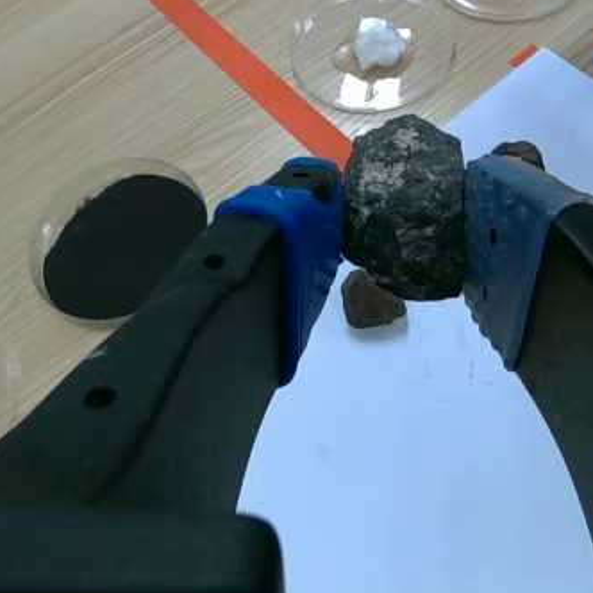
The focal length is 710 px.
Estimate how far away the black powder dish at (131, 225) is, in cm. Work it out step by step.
True size ≈ 8.9 cm
Edges: (55, 307), (173, 168)
Apparent size = sqrt((173 - 55)^2 + (307 - 168)^2) = 182 px
Depth = focal length * true size / apparent size = 710 * 8.9 / 182 = 34.7 cm
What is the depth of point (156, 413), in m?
0.073
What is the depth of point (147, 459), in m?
0.071
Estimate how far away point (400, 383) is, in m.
0.295
